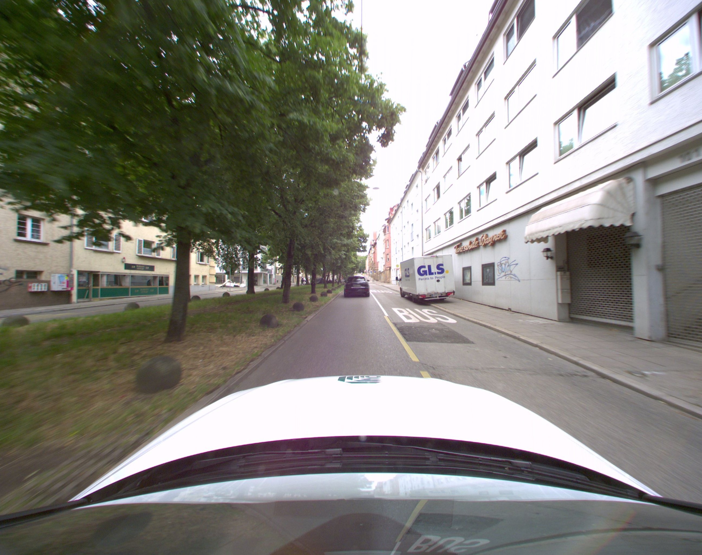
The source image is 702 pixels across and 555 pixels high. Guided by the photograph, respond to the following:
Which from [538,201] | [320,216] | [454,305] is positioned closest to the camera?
[538,201]

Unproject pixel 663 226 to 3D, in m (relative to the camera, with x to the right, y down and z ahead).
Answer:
(6.98, -1.10, 5.96)

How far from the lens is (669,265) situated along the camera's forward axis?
231 inches

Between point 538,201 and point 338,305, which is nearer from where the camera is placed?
point 538,201

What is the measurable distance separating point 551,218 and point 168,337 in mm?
9970

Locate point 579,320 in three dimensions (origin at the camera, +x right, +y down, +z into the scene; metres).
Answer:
(7.01, 1.36, 8.24)

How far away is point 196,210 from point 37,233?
792 inches

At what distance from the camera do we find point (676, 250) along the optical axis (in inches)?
231

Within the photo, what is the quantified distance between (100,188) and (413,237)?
31.2 m

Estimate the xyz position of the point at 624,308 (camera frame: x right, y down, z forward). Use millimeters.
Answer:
(6926, 832, 6781)

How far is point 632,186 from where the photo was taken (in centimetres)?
617

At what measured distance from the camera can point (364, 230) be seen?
3563 cm

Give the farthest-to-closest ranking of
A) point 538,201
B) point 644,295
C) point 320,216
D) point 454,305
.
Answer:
point 454,305 > point 320,216 > point 538,201 > point 644,295

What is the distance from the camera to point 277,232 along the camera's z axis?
16782mm

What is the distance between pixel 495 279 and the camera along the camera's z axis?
12.3 meters

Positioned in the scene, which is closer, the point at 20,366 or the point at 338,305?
the point at 20,366

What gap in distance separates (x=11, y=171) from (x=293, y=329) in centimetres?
562

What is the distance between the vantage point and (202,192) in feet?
12.8

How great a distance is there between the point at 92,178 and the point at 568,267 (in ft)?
37.2

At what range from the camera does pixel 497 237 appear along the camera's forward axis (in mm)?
11910

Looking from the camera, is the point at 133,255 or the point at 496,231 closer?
the point at 496,231

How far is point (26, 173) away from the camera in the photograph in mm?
2426

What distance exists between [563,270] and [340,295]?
16.3 metres
